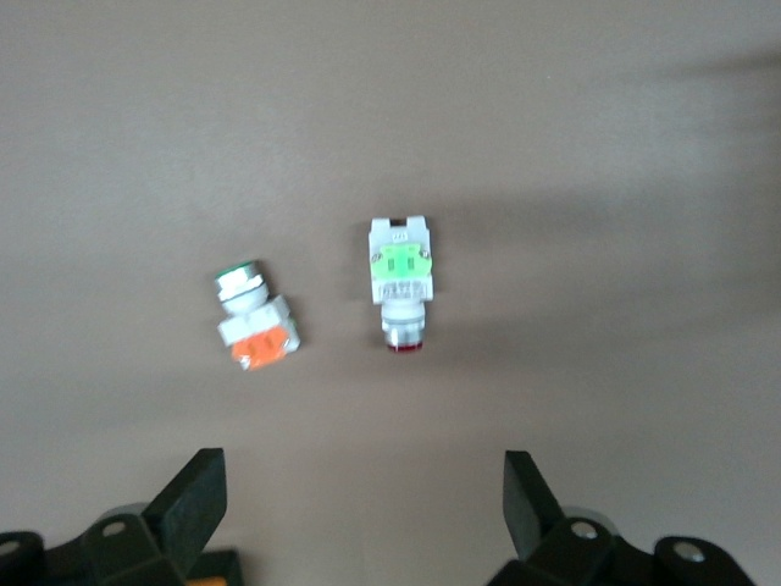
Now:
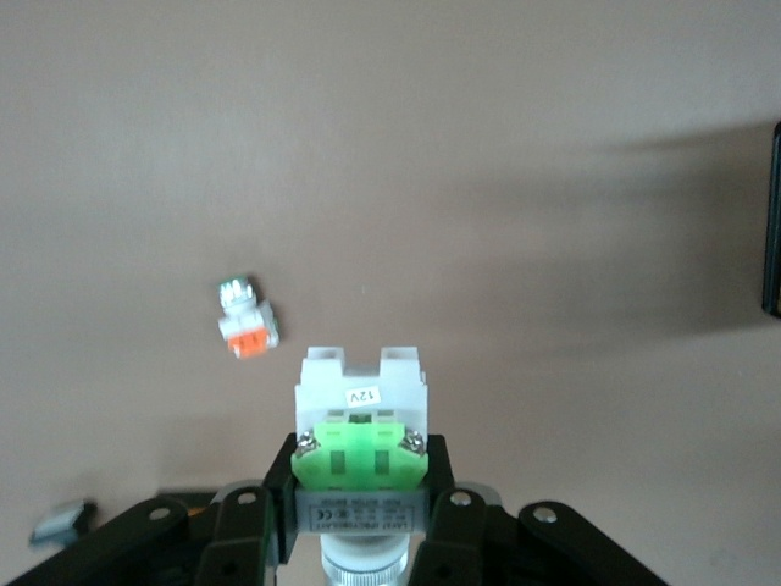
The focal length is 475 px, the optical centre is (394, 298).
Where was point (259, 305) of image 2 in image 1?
[271, 299]
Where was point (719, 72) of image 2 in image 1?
out of view
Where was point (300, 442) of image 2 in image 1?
moved
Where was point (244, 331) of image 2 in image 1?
[254, 332]
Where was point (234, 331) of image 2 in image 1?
[241, 333]
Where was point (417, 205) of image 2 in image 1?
[467, 154]
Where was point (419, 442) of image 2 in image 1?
moved
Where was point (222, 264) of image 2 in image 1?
[220, 249]
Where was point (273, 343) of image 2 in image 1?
[293, 348]
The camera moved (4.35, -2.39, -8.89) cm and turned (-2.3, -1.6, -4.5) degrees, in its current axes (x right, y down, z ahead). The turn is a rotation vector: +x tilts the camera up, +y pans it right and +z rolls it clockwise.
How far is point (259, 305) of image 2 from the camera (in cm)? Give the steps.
In image 1: (271, 299)
Lens distortion: small
Corrected for the turn = (271, 299) rotated by (2.3, 1.6, 4.5) degrees = (286, 271)
Parallax in y = 271 - 305 = -34 px
Pixels from centre = 271 - 298 = -27 px
Depth = (focal length * move down - pixels from centre * move ahead) / parallax = (475 * (-2.39) - (-27) * (-8.89)) / (-34) = (-1135.25 - 240.03) / (-34) = -1375.28 / (-34) = 40.4 cm
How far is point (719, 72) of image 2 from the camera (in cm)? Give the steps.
In image 1: out of view, so can't triangulate
Depth by eye: about 35.7 cm
